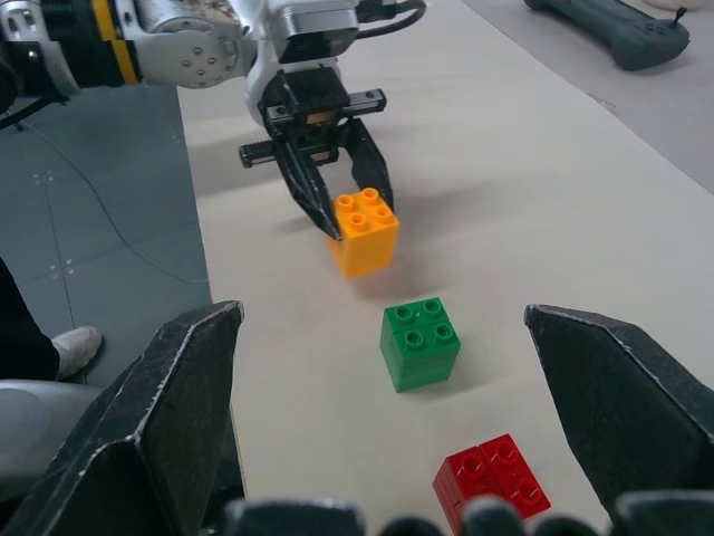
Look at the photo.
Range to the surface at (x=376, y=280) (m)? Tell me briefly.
Estimated at 0.286 m.

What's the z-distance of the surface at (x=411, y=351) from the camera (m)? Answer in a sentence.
The surface at (x=411, y=351) sits about 0.213 m away.

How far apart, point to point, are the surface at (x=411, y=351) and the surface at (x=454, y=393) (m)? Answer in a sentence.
The distance is about 0.045 m.

